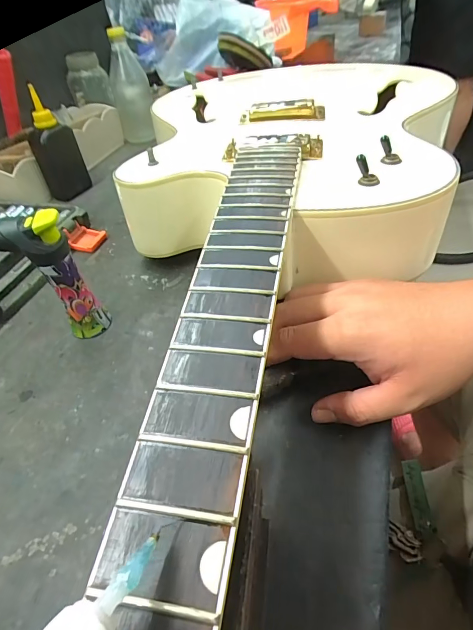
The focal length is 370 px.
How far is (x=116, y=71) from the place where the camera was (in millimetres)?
665

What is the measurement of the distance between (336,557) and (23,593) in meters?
0.181

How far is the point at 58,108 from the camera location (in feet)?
2.068

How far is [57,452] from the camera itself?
0.894 feet

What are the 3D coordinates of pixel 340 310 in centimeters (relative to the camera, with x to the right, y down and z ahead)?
(7.1, -0.3, 25.2)

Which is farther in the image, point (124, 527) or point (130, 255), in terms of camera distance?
point (130, 255)

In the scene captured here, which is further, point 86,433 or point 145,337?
point 145,337

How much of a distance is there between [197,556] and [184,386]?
0.068 meters

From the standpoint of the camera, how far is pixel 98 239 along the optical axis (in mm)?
457

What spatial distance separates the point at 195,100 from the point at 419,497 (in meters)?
0.586

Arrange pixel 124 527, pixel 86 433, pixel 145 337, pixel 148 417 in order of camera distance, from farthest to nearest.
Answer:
pixel 145 337, pixel 86 433, pixel 148 417, pixel 124 527

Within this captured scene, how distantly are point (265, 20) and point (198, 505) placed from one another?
3.565ft

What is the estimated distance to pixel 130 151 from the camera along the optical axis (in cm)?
71.4

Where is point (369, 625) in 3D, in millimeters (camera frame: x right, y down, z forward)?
(69, 160, 192)

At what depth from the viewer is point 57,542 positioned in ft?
0.757

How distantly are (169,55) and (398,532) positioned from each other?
3.088 ft

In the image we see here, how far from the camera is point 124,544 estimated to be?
13.3cm

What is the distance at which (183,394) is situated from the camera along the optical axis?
17.1 cm

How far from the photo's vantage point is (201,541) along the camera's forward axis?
0.430ft

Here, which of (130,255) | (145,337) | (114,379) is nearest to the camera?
(114,379)

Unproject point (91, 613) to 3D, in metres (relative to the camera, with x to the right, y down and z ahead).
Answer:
(-0.038, 0.078, 0.097)

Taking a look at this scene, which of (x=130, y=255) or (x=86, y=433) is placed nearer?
(x=86, y=433)

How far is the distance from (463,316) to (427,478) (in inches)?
10.77
